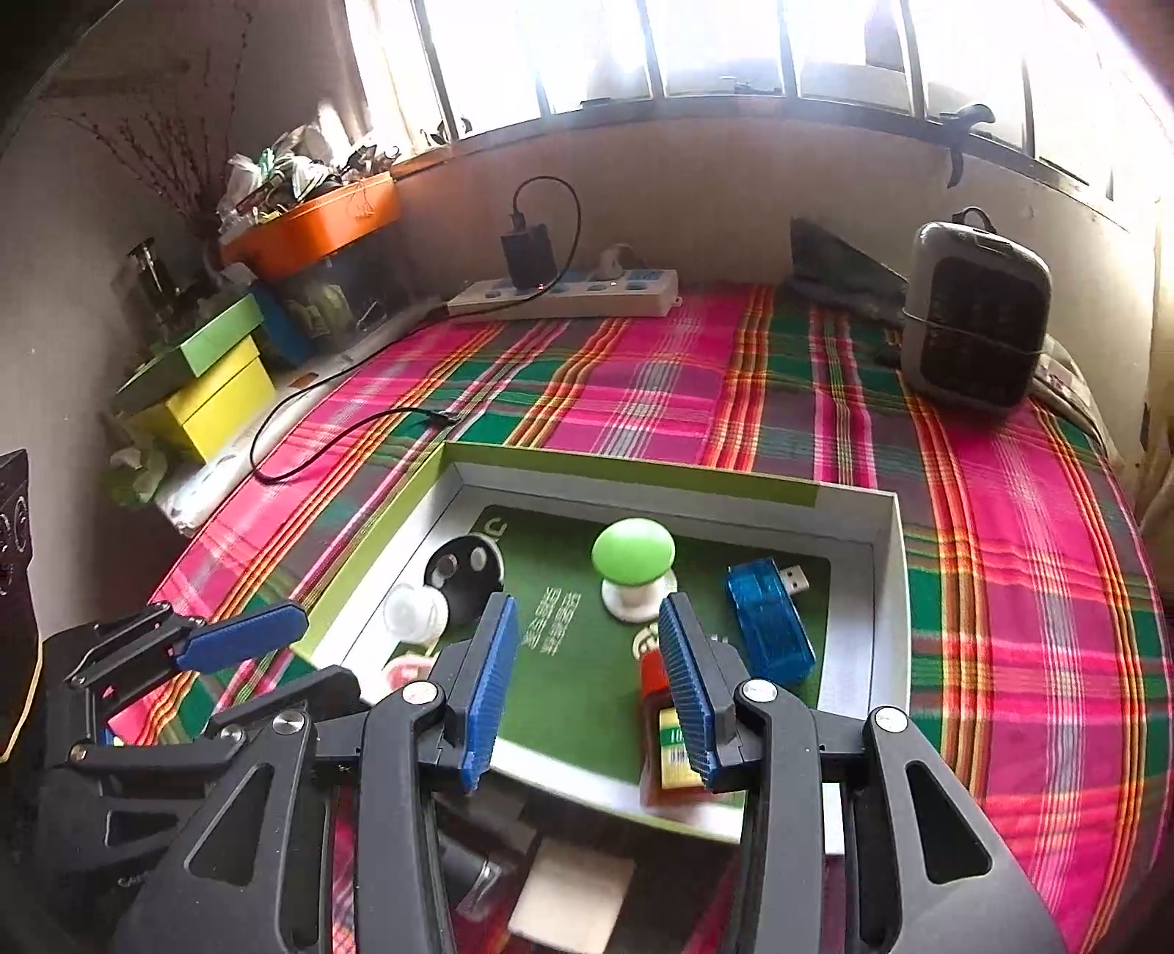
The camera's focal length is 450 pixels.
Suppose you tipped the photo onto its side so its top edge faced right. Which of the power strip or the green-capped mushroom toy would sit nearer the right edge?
The power strip
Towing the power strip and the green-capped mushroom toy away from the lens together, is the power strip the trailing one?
No
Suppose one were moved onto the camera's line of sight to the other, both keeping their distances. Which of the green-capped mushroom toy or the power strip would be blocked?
The power strip
